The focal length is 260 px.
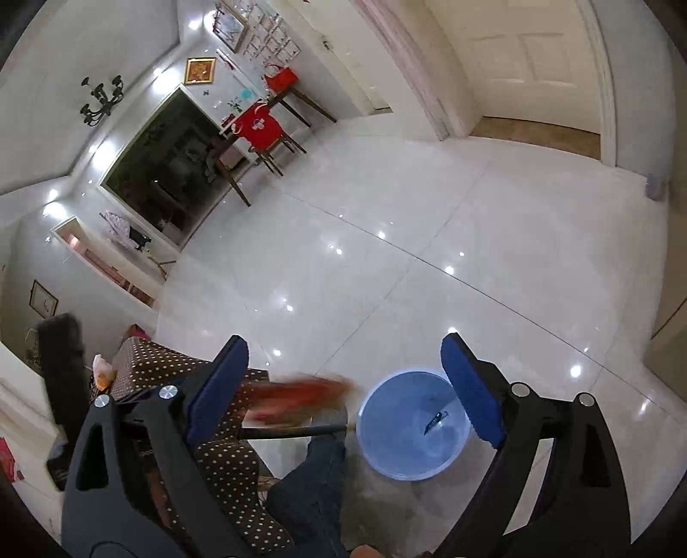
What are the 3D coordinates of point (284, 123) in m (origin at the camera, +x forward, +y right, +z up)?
(3.586, -0.923, 2.179)

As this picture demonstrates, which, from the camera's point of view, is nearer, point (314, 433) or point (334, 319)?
point (314, 433)

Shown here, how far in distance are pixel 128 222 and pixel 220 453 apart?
459.4cm

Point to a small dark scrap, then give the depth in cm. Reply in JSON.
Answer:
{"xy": [434, 421], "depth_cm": 63.8}

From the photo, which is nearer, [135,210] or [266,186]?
[266,186]

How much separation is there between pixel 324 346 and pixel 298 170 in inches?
81.09

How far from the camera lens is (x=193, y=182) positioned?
437.5 centimetres

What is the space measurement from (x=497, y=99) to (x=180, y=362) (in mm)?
1791

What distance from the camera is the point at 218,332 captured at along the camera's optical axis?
1744 millimetres

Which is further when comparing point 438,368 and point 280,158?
point 280,158

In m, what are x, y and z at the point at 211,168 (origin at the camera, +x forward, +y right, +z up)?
(4.430, -2.565, 1.874)

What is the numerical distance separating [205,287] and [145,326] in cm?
132.7

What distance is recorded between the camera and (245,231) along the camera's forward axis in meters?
2.52

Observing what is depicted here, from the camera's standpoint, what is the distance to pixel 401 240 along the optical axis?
1.22m

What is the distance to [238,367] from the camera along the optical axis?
0.10 m

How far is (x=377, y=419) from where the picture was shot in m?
0.62

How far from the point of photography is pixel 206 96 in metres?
3.33

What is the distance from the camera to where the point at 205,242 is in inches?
130.28
